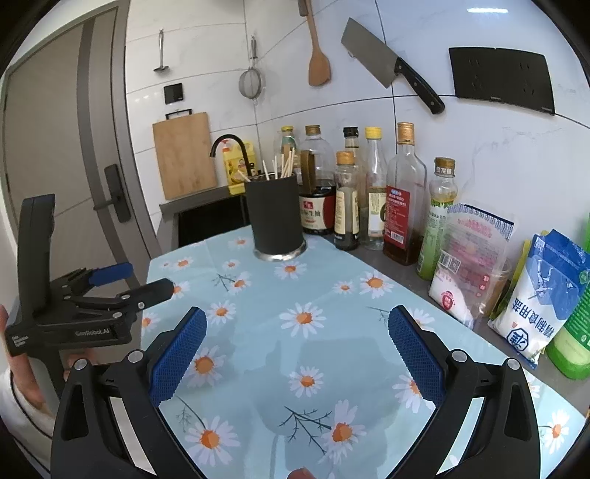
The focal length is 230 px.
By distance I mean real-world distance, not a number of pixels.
Q1. What distance separates the spot at [415, 245] from the spot at [246, 87]?
A1. Approx. 89 centimetres.

Q2. Guess how far the spot at [163, 268] is from the lens.
A2. Approx. 48 centimetres.

Q3. At what distance from the camera does the spot at [313, 118] appear?
A3. Approx. 58 centimetres.

Q4. the depth at the spot at [364, 280]?
A4. Approx. 37 centimetres.

Q5. Is the separation between the spot at [146, 152] and the camera under 200 centimetres?
A5. Yep.

Q6. Check whether the distance from the camera to the spot at [415, 245] is below 20 centimetres.
A6. Nope.

